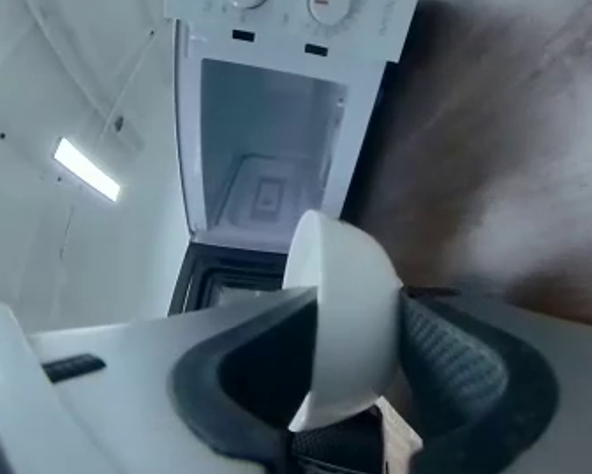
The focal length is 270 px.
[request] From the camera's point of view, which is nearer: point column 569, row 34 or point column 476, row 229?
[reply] point column 569, row 34
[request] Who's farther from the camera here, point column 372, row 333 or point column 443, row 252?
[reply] point column 443, row 252
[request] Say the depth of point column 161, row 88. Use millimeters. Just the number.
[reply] 3792
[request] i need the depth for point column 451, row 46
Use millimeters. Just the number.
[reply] 138
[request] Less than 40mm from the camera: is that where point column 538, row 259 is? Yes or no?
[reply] no
